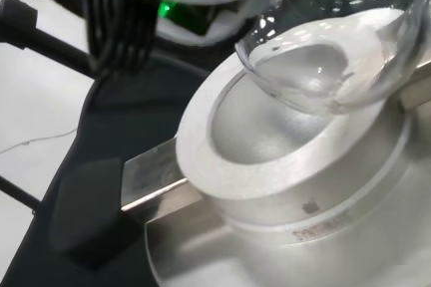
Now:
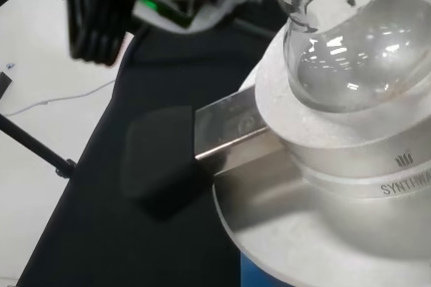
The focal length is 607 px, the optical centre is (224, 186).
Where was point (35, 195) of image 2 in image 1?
[17, 237]
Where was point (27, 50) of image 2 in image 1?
[8, 92]
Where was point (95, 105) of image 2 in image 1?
hidden
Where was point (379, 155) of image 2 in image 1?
[286, 204]
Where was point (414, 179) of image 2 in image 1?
[323, 225]
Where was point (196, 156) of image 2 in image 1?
[122, 208]
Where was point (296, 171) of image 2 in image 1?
[219, 219]
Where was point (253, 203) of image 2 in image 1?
[182, 251]
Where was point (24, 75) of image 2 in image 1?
[5, 117]
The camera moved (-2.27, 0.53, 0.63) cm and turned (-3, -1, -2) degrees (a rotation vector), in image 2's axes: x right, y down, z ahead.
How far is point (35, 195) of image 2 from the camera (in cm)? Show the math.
Same point in image 1: (17, 237)
Lens distortion: small
Corrected for the turn = (17, 237) rotated by (3, 1, 2) degrees = (28, 198)
Disparity in x = 28 - 35 = -7 px, too small to triangulate
Depth by eye ~ 194.6 cm
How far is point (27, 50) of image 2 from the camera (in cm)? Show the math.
Same point in image 1: (8, 92)
Lens distortion: small
Corrected for the turn = (8, 92) rotated by (3, 1, 2) degrees = (22, 52)
Disparity in x = 22 - 27 = -5 px, too small to triangulate
Depth by eye ~ 251.5 cm
